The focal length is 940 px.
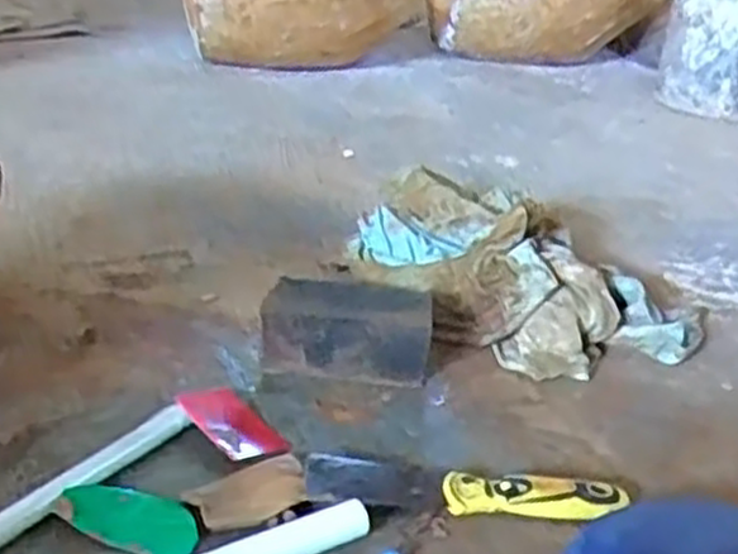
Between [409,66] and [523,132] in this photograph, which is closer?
[523,132]

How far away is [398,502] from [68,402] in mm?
232

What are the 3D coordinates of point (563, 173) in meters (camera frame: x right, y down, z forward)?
(0.217, -0.114, 1.052)

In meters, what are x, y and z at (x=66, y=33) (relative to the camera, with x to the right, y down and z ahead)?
(-0.477, -0.384, 1.500)

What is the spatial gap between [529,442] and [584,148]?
573 mm

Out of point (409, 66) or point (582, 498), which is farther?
point (409, 66)

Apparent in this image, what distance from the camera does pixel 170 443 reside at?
1.928 ft

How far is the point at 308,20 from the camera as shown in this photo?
50.69 inches

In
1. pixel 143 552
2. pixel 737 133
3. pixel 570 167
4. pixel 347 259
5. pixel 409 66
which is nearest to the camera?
pixel 143 552

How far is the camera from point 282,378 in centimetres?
66.3

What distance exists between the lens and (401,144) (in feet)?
3.720

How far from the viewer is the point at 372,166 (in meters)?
1.070

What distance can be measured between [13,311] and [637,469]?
0.483 meters

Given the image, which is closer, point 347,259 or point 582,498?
point 582,498

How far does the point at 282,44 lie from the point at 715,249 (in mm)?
688

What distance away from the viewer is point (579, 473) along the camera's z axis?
584 mm

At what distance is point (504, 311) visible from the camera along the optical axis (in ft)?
2.314

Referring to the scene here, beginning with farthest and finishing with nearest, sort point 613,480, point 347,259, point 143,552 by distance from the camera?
point 347,259, point 613,480, point 143,552

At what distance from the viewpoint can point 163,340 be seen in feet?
2.296

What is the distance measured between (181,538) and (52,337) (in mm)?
243

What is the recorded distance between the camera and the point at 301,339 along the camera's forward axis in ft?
2.138

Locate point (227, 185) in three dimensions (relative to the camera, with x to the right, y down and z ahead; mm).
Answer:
(-145, -94, 966)

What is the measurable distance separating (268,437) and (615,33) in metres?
1.019
